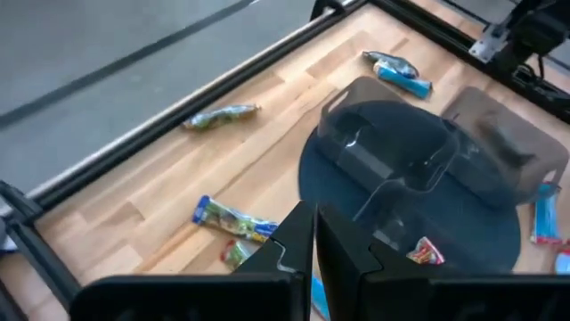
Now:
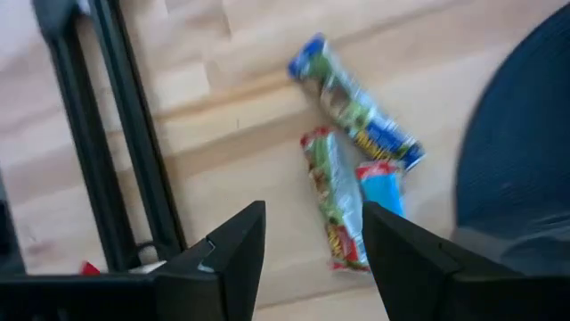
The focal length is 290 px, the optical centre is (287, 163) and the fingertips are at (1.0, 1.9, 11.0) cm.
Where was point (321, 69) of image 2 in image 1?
[214, 211]
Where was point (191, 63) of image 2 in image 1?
[120, 248]
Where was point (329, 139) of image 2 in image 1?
[238, 245]
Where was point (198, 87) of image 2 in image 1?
[131, 263]
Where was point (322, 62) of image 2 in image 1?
[213, 207]
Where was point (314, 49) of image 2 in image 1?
[205, 203]
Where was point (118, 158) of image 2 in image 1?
out of view
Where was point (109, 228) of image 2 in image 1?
out of view
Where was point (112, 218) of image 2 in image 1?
out of view
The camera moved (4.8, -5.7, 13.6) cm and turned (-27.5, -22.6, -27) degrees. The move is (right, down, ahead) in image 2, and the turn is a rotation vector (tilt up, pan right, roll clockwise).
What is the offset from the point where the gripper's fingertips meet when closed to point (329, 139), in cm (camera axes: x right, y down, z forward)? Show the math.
Same point in image 1: (238, 245)
Lens distortion: small
Without the rotation = (238, 245) rotated by (27.5, 22.6, 27) degrees = (353, 103)
Shift in y = 103 - 139 = -36 px
Pixels from centre = 103 - 163 = -60 px
Depth = (focal length * move down - pixels from centre * move ahead) / shift = (290 * (-5.7) - (-60) * 13.6) / (-36) = (-1653 - (-816)) / (-36) = -837 / (-36) = 23.2 cm
Right of the camera = (x - centre x) * depth / focal length = (329 - 287) * 23.2 / 290 = 3.4 cm
Down from the camera = (y - centre y) * depth / focal length = (139 - 163) * 23.2 / 290 = -1.9 cm
From the fingertips = (right, down, depth) - fingertips = (3.4, -1.9, 23.2) - (1.0, 1.9, 11.0) = (2.4, -3.8, 12.2) cm
Between the fingers? no
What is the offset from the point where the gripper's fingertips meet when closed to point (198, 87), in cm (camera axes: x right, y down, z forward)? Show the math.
Same point in image 1: (131, 263)
Lens distortion: small
Without the rotation = (131, 263) rotated by (27.5, 22.6, 27) degrees = (263, 73)
Shift in x = 263 - 198 = 65 px
Pixels from centre = 263 - 287 = -24 px
Depth = (focal length * move right - pixels from centre * move ahead) / shift = (290 * 4.8 - (-24) * 13.6) / 65 = (1392 - (-326.4)) / 65 = 1718.4 / 65 = 26.4 cm
Right of the camera = (x - centre x) * depth / focal length = (198 - 287) * 26.4 / 290 = -8.1 cm
Down from the camera = (y - centre y) * depth / focal length = (87 - 163) * 26.4 / 290 = -6.9 cm
From the fingertips = (right, down, depth) - fingertips = (-8.1, -6.9, 26.4) - (1.0, 1.9, 11.0) = (-9.1, -8.8, 15.4) cm
Between the fingers? no
